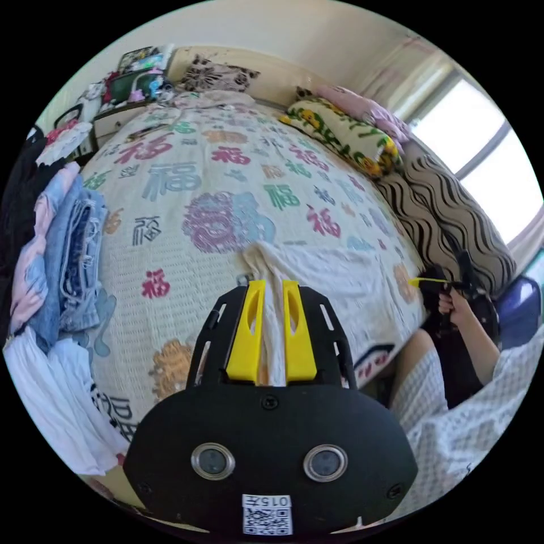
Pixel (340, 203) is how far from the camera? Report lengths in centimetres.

~45.4 cm

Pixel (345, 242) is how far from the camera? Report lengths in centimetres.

~37.5 cm

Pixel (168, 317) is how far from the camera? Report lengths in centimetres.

~18.1 cm

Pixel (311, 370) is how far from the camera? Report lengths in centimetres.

~6.1 cm

